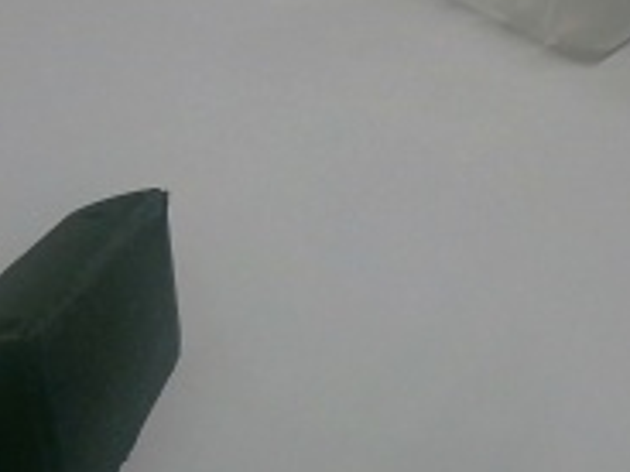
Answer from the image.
Which of the surface at (183, 90) and the surface at (35, 432) is at the greater distance from the camera? Answer in a sentence.
Answer: That's the surface at (183, 90).
Which of the surface at (614, 73) and the surface at (532, 285) is at the greater distance from the camera? Answer in a sentence.
Answer: That's the surface at (614, 73).
Which of the surface at (494, 432) and the surface at (344, 42) is at the greater distance from the camera? Answer in a sentence.
Answer: That's the surface at (344, 42).
Estimate the real-world distance between the surface at (183, 90) and the surface at (494, 432). Roughly is fine. Tell me briefly.
Answer: Straight line: 7 inches.
Find the distance between the surface at (532, 285) and the surface at (614, 73). Roughly is fine. Tell me briefly.
Answer: approx 7 inches
How far from the camera would you say the surface at (203, 155) is? Roughly is fine. Answer in a sentence.
Answer: The surface at (203, 155) sits about 11 inches away.
